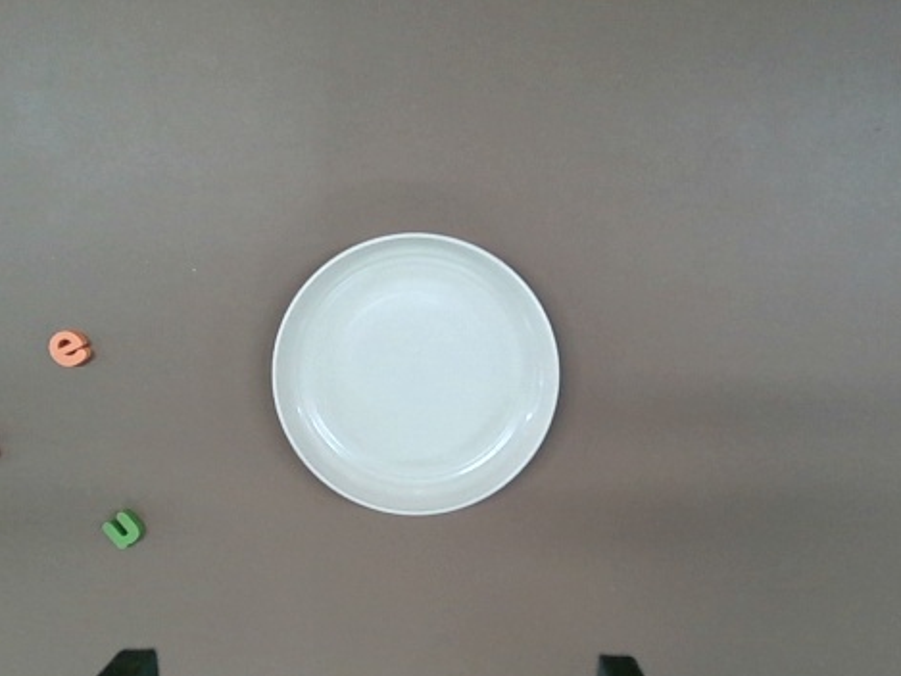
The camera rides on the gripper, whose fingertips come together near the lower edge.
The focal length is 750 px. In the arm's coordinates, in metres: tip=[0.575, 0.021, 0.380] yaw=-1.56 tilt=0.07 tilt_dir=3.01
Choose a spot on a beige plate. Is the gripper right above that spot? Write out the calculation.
Beige plate: pixel (415, 371)
Going straight down, the gripper lands at: (418, 385)
Gap right in the image ≈ -0.001 m
Gap up in the image ≈ 0.010 m
Image right, in the arm's axes = (cos(yaw), sin(yaw)) = (cos(-1.56), sin(-1.56)) = (0.011, -1.000)
Image up, in the arm's axes = (-sin(yaw), cos(yaw)) = (1.000, 0.011)
Move = gap right × image right + gap up × image up = -0.001 × (0.011, -1.000) + 0.010 × (1.000, 0.011) = (0.010, 0.001) m
Target = tip + move = (0.575, 0.021) + (0.010, 0.001) = (0.585, 0.022) m
Distance to move = √(0.010² + 0.001²) = 0.010 m
Lined up (within 0.02 m)? 0.010 < 0.02, so yes
